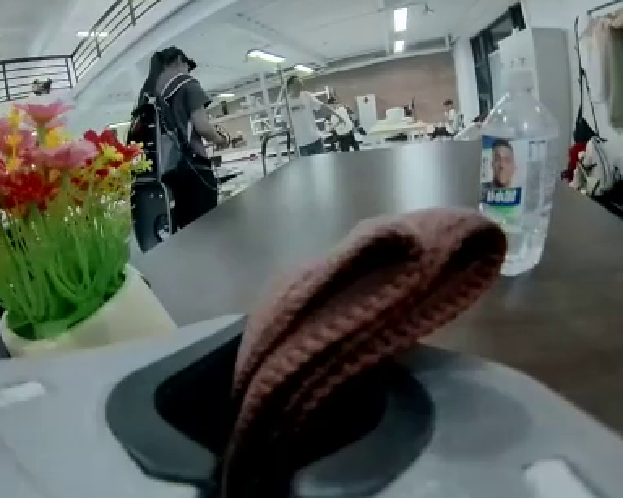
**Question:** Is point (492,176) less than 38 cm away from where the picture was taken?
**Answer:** yes

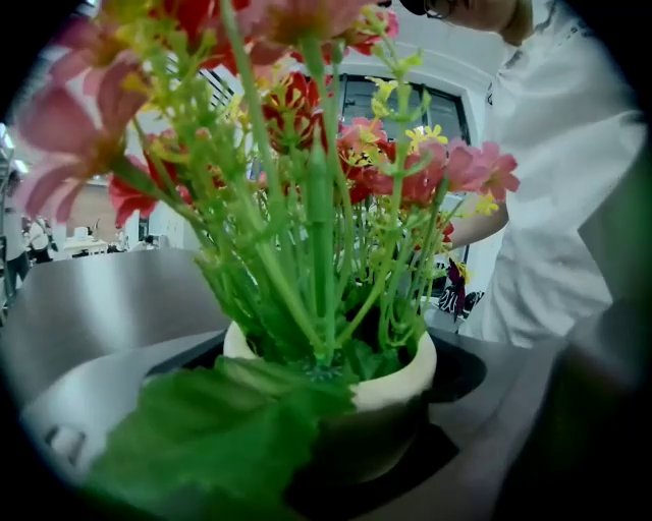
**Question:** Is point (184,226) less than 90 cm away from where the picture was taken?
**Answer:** no

